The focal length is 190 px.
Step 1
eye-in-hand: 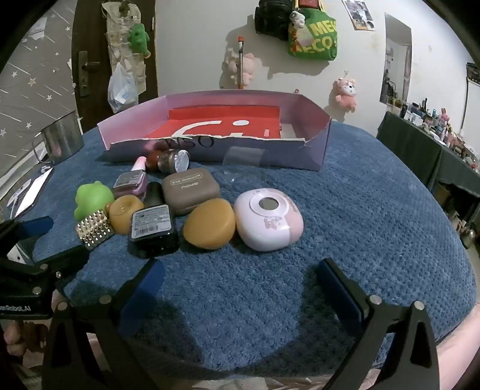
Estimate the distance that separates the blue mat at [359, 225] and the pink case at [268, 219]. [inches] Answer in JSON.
{"estimate_in": 3.6}
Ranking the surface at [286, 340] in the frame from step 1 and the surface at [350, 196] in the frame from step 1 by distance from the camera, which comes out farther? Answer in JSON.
{"estimate": "surface at [350, 196] in the frame from step 1"}
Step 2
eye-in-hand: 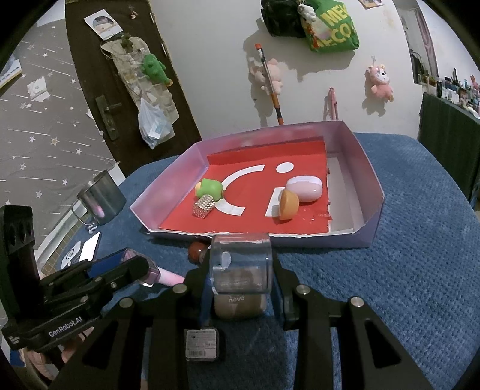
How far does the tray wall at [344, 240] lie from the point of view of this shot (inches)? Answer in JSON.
{"estimate_in": 6.0}
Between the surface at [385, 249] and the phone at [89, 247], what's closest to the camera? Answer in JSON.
{"estimate": "surface at [385, 249]"}
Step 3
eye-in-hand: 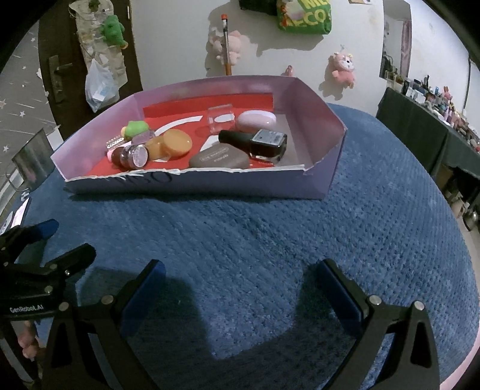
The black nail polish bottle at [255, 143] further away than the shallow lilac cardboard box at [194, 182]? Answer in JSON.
{"estimate": true}
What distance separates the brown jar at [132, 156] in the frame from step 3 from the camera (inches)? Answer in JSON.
{"estimate_in": 6.9}
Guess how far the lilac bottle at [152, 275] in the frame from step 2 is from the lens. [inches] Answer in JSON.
{"estimate_in": 5.9}
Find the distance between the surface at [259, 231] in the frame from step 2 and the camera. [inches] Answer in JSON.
{"estimate_in": 9.0}
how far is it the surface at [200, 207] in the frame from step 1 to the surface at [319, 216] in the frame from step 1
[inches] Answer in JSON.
{"estimate_in": 3.9}
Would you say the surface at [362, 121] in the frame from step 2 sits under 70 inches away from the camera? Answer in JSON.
{"estimate": true}
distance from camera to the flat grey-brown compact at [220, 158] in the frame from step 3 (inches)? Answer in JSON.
{"estimate_in": 6.3}
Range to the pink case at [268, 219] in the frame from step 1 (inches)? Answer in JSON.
{"estimate_in": 4.5}
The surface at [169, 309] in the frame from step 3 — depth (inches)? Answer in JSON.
{"estimate_in": 3.8}
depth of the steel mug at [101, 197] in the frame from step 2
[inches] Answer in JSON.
{"estimate_in": 14.7}
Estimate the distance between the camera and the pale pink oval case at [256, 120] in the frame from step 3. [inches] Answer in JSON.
{"estimate_in": 8.3}
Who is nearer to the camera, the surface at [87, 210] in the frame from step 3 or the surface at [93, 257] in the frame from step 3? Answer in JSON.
{"estimate": "surface at [93, 257] in the frame from step 3"}
